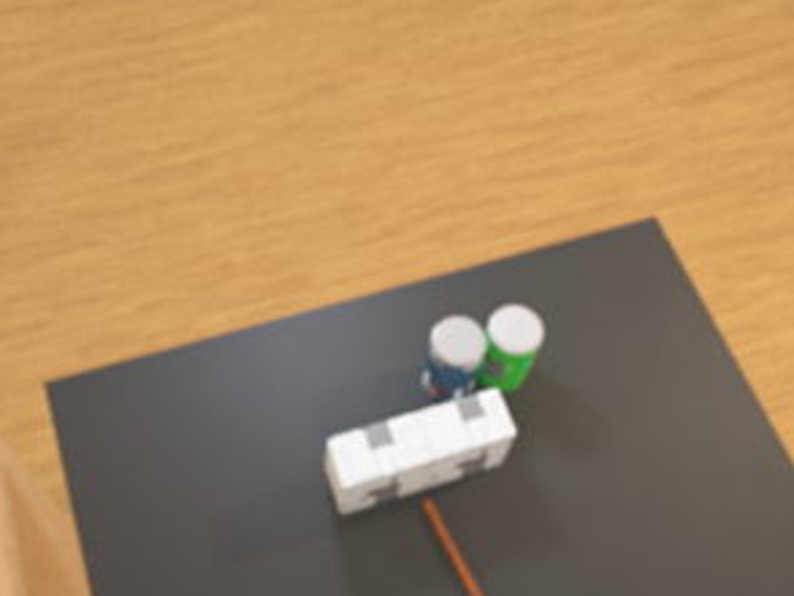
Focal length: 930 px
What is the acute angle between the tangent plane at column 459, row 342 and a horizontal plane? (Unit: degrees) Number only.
0
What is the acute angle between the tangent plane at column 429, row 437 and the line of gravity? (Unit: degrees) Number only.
90
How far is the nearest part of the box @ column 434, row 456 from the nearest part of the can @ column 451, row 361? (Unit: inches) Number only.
1.4
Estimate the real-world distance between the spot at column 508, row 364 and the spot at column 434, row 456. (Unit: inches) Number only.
6.4
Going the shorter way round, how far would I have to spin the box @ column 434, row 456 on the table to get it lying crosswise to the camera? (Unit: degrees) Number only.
19
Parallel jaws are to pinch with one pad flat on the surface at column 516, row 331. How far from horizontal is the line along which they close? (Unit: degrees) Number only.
89
